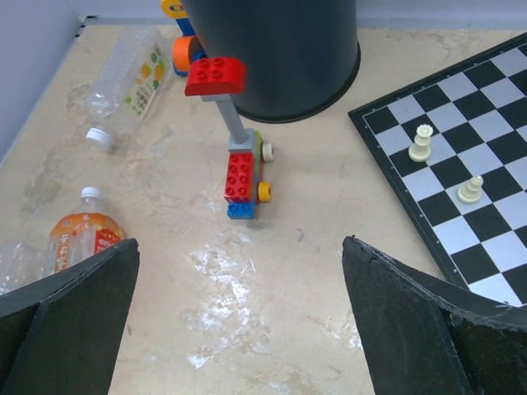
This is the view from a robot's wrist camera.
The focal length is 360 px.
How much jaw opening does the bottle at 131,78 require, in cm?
9.7 cm

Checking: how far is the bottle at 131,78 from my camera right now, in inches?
23.5 in

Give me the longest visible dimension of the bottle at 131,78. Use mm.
231 mm

